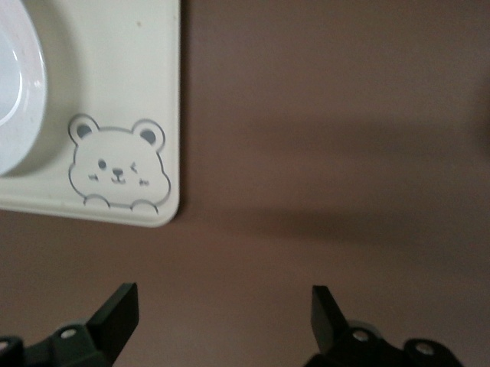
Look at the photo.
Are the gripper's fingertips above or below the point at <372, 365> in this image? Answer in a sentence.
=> The gripper's fingertips appear above the point at <372, 365> in the image.
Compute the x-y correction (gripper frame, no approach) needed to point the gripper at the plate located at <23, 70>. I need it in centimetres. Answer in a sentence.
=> Aligning the claw with the plate located at <23, 70> in the gripper frame takes 21 cm left and 16 cm up.
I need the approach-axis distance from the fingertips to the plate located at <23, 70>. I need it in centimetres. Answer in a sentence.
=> Measured along the approach axis, the fingertips are short of the plate located at <23, 70> by 15 cm.
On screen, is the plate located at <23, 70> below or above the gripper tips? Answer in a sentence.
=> In the photo, the plate located at <23, 70> is above the gripper tips.
